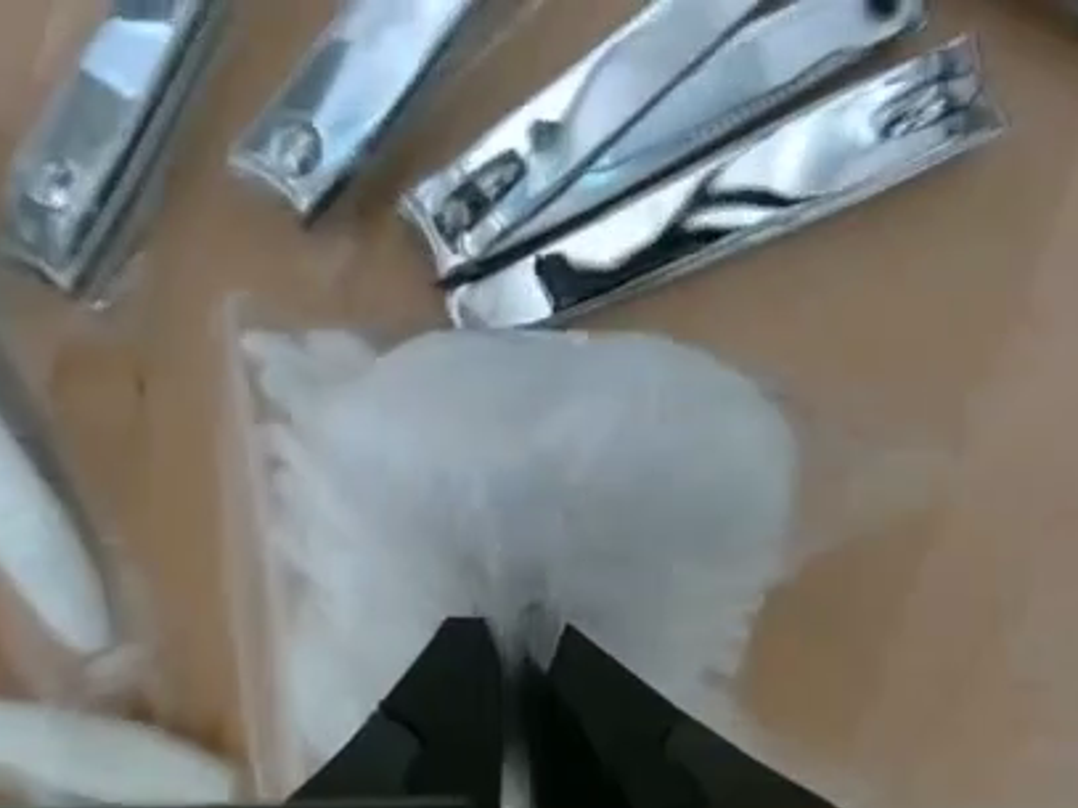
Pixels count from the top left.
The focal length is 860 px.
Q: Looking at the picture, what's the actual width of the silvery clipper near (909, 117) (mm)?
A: Best guess: 13 millimeters.
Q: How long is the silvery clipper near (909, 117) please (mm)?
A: Approximately 76 millimeters.
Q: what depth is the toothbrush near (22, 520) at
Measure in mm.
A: I'd estimate 134 millimeters.
